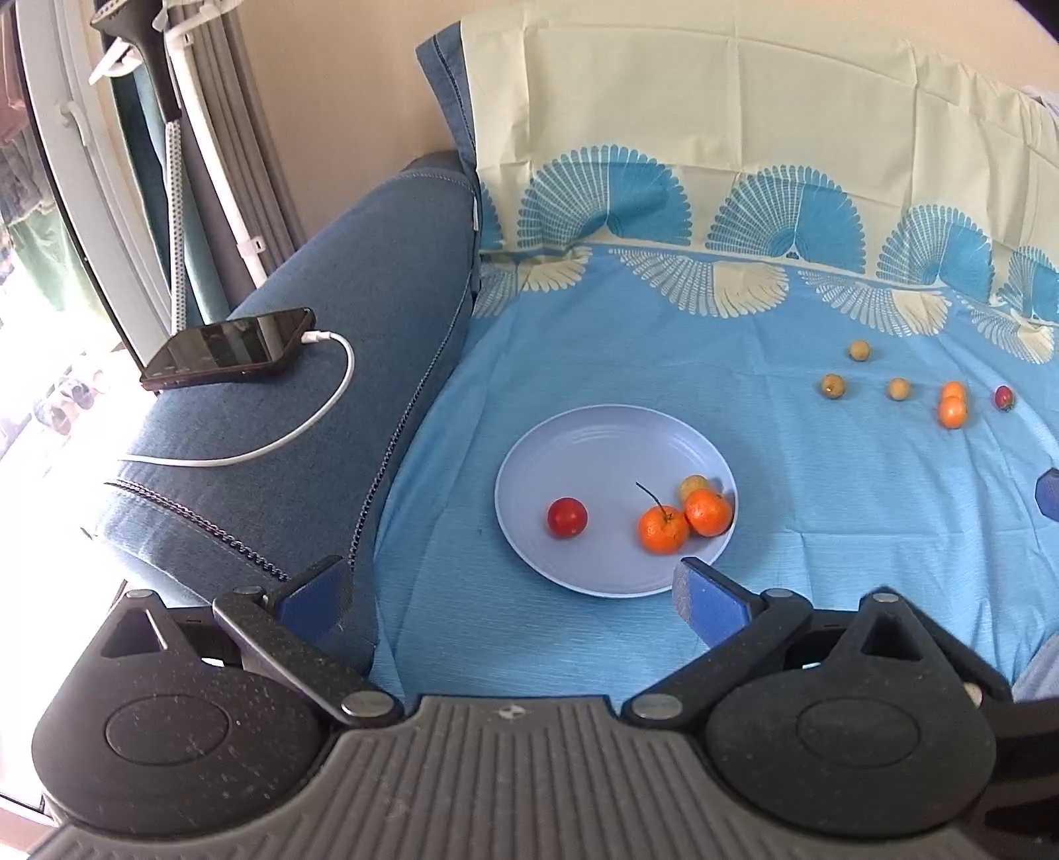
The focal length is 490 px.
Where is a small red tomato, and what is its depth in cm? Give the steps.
Location: (568, 518)
Endpoints: (567, 497), (567, 538)
Size in the image = 538 - 497 = 41 px
Actual size ≈ 3.2 cm
Depth = focal length · actual size / size in the image = 490 · 3.2 / 41 = 38.2 cm
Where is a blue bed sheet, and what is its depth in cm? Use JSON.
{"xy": [858, 494], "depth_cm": 37.1}
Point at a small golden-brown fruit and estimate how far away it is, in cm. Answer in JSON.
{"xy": [832, 386], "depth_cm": 45.0}
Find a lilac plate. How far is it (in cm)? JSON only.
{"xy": [590, 455], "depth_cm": 43.5}
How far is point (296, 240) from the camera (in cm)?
95.7
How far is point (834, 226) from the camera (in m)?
0.588
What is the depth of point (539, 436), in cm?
43.8
